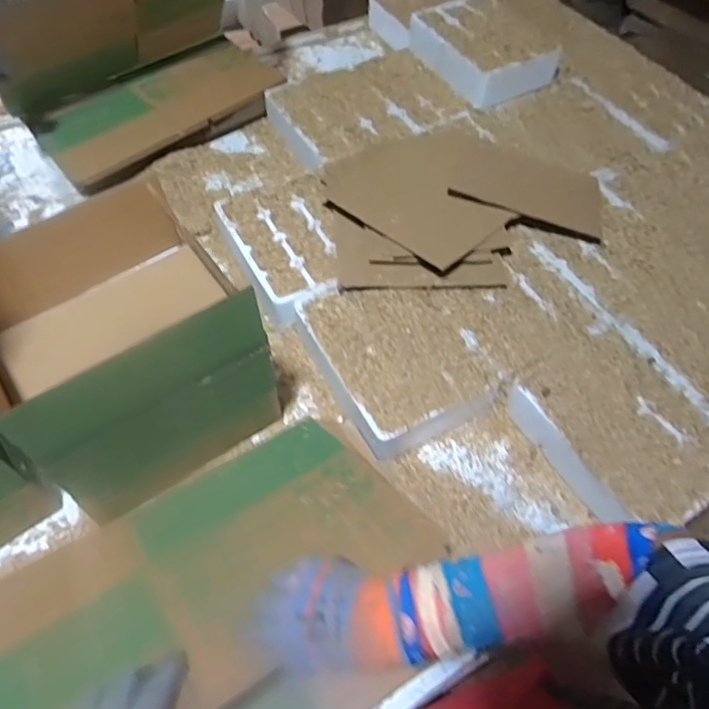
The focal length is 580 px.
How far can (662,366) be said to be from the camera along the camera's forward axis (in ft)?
2.458

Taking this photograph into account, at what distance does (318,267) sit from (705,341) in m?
0.533

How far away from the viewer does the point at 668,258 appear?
84.5 centimetres

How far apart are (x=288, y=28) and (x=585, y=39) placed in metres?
1.140

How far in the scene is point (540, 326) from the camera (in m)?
0.775

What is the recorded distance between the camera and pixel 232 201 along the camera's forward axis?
0.909 m

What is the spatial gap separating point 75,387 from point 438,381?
407mm

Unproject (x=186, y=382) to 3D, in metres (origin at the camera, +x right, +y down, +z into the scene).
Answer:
(-0.166, 0.028, 0.573)

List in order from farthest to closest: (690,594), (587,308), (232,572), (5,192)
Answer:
(5,192) → (587,308) → (232,572) → (690,594)

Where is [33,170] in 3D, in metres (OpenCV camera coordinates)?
(-0.583, -0.333, 1.052)

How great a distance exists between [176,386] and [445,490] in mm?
345

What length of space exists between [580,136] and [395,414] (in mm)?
673

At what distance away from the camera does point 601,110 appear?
1.080 m

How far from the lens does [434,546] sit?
53.9 cm

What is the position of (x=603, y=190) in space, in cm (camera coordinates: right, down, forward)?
(40.8, -26.8, 94.9)

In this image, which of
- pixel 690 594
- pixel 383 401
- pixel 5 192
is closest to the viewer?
pixel 690 594

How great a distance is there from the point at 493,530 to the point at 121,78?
1.015 m

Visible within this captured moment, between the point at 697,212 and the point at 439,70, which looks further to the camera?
the point at 439,70

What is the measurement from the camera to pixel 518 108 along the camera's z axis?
1.086 meters

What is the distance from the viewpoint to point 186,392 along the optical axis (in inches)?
22.86

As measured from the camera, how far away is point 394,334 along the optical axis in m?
0.756

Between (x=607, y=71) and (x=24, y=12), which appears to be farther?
(x=607, y=71)

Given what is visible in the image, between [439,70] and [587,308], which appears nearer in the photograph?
[587,308]
